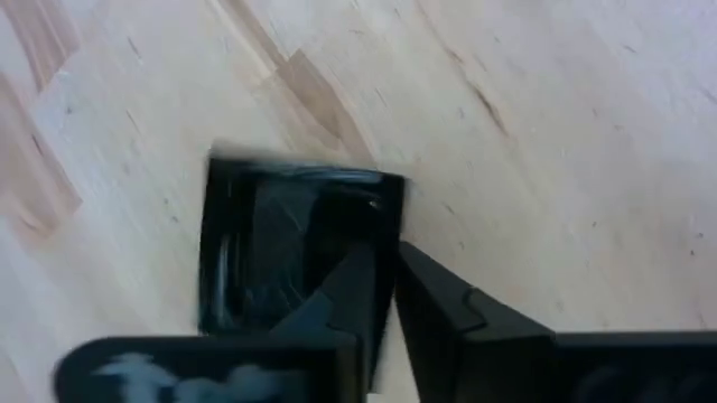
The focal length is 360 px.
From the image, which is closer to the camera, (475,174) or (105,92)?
(475,174)

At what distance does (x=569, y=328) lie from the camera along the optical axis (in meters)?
0.102

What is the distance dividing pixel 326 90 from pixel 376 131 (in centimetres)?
2.2

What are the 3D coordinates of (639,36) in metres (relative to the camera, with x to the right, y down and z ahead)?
(0.072, -0.042, 0.092)

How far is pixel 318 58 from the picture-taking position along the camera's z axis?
0.117m

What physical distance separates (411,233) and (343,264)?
1.30 inches

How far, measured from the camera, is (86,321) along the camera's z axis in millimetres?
156

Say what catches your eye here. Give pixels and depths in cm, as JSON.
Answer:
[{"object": "small square black plate", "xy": [294, 252], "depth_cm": 11.3}]

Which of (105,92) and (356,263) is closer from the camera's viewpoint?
(356,263)

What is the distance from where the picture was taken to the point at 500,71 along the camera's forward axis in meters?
0.102

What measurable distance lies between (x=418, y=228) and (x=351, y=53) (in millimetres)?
59

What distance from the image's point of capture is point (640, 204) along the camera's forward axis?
9.5 cm

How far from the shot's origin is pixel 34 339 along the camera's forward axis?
16.6 centimetres

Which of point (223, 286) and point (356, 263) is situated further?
point (223, 286)

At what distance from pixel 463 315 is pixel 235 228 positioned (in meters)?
0.081

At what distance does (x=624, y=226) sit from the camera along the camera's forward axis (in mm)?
96

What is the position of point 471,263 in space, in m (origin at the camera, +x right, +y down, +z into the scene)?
(0.034, 0.019, 0.108)

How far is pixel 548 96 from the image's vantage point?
9.9cm
